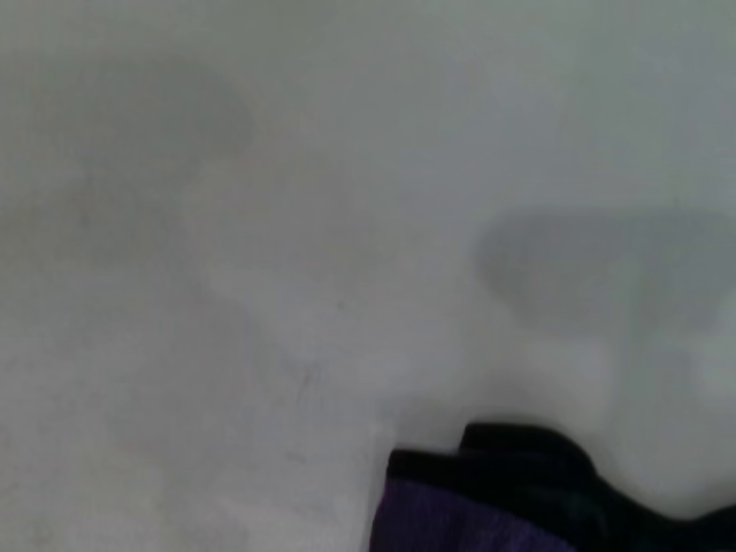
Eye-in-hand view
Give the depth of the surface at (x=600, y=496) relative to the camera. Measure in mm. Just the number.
254

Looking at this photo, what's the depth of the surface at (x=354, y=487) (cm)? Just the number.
25.3

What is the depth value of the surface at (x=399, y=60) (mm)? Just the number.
307

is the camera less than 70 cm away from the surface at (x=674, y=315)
yes

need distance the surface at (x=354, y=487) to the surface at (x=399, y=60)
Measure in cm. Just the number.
18.1

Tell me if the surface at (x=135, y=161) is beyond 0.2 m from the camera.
yes

